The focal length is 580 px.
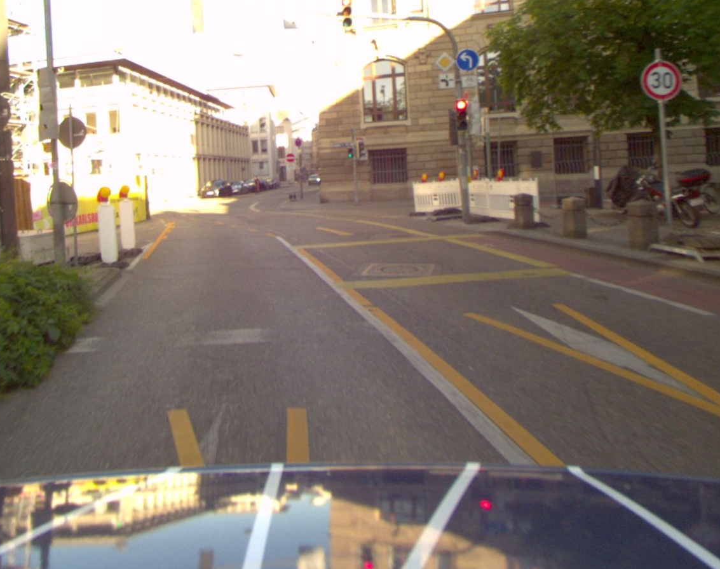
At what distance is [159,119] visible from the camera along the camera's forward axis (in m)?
45.0

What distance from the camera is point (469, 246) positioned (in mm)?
12644

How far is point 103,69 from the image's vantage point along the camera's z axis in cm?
4182

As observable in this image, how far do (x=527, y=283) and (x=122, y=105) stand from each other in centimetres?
3850

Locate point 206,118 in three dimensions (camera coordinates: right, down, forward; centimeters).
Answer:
(-1638, -1739, 5814)

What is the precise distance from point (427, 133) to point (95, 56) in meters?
29.2

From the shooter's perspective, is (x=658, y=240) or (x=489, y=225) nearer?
(x=658, y=240)

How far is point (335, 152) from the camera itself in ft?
99.4

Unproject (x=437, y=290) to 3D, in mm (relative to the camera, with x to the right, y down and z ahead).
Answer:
(1012, 51, 8383)

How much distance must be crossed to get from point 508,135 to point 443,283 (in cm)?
2253

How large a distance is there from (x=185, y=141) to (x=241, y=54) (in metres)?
26.3

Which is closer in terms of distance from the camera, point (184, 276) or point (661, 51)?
point (184, 276)

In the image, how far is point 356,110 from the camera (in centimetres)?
2978

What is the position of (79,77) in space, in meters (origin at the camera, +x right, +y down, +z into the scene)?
(-22.76, -16.43, 42.13)

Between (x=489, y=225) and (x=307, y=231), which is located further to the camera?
(x=307, y=231)

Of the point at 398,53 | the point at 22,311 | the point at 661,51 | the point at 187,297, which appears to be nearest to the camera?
the point at 22,311

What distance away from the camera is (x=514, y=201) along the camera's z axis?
14.2 m

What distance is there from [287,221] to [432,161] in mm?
11535

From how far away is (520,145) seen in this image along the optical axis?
96.6ft

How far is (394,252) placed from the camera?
12.0m

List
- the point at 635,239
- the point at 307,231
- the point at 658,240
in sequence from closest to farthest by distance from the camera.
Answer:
1. the point at 635,239
2. the point at 658,240
3. the point at 307,231

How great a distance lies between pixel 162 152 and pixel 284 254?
123 ft

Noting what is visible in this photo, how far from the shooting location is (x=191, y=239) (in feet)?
51.5
